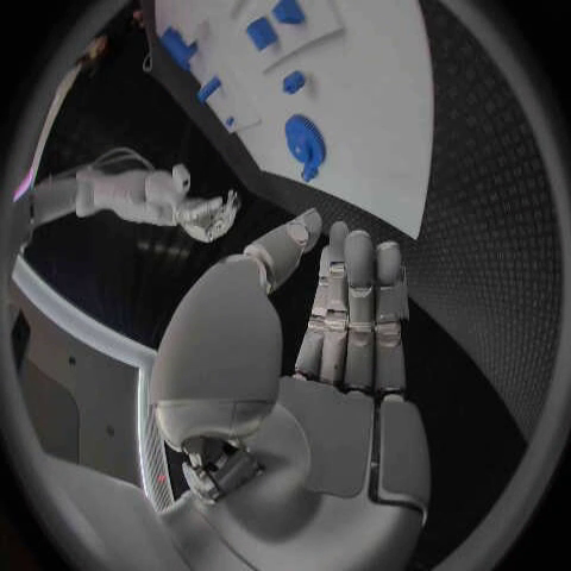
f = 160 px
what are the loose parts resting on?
They're on a white tabletop, some of them on paler sheets or plates.

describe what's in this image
A fisheye view of a grey robot hand held open near a white table with several blue parts on it, with another robot hand off to the left.

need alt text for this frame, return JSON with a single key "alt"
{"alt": "Fisheye wrist-camera view of a grey robotic hand beside a white table holding blue parts, with a second robotic hand at left"}

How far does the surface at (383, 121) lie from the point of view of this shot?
Its depth is about 87 millimeters.

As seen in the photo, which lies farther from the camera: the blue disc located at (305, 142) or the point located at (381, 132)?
The blue disc sits farther back.

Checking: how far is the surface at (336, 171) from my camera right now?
The depth is 181 millimeters.

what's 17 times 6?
It's 102

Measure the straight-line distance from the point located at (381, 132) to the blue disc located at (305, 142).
~90 millimeters

